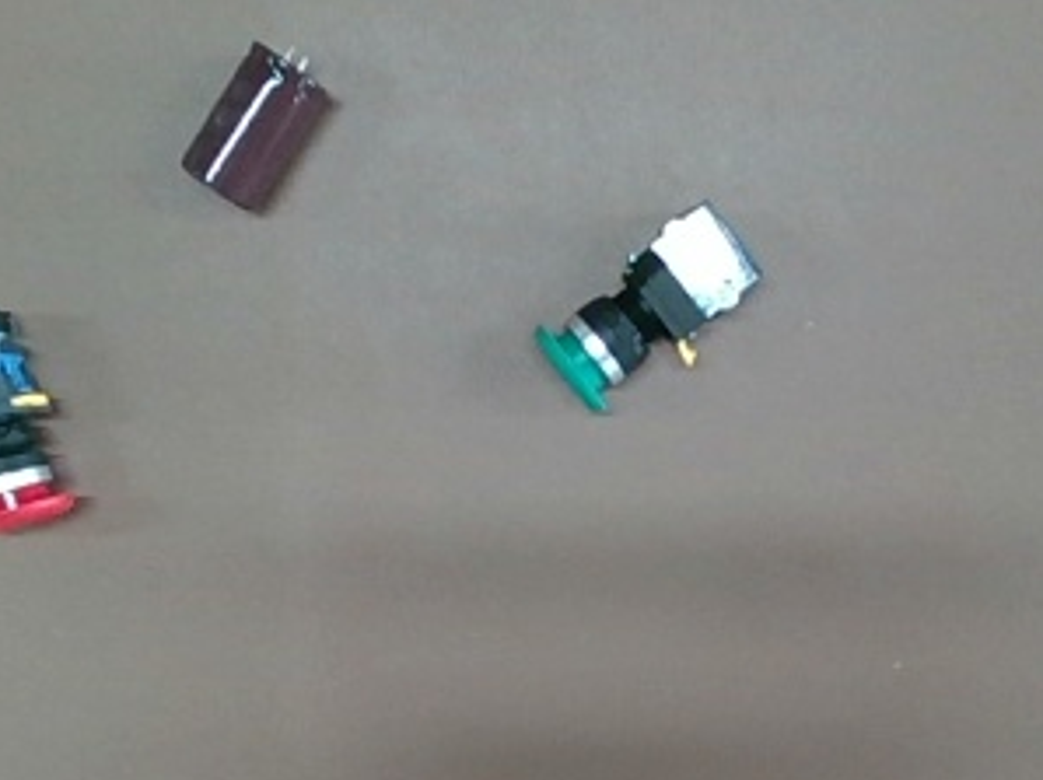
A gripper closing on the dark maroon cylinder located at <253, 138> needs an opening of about 3cm.
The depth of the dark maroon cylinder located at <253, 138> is 47cm.
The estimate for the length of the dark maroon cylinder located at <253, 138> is 5cm.
